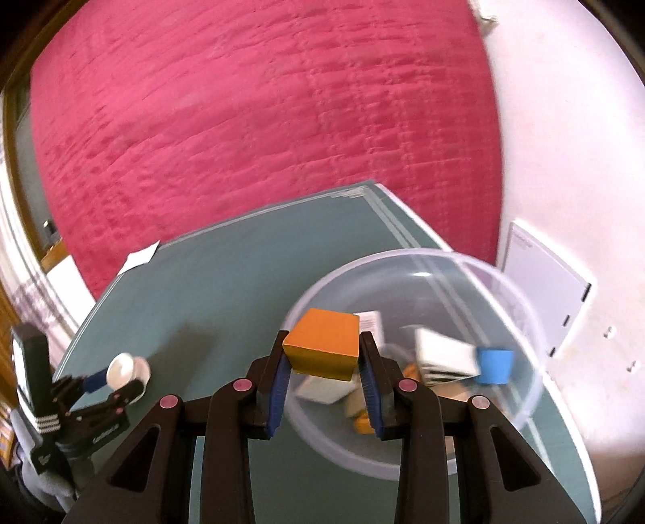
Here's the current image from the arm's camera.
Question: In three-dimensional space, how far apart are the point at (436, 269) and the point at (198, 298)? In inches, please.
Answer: 13.3 in

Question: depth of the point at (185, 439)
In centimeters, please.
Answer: 5.8 cm

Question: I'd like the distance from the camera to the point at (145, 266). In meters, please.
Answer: 0.540 m

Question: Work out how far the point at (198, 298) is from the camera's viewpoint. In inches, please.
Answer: 14.0 in

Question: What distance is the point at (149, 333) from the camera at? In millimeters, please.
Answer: 310 mm

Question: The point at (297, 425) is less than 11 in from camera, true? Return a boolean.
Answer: true

